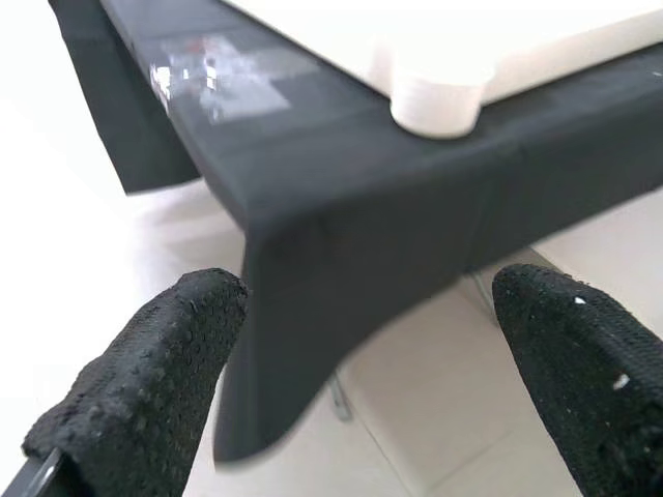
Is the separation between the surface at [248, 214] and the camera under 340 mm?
yes

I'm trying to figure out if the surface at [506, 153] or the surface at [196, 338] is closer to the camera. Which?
the surface at [196, 338]

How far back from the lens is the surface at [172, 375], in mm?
67 mm

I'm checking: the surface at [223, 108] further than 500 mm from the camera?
no

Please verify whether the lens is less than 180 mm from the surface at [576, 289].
yes

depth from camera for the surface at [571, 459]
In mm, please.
73 mm

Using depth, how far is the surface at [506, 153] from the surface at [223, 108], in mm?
200 mm

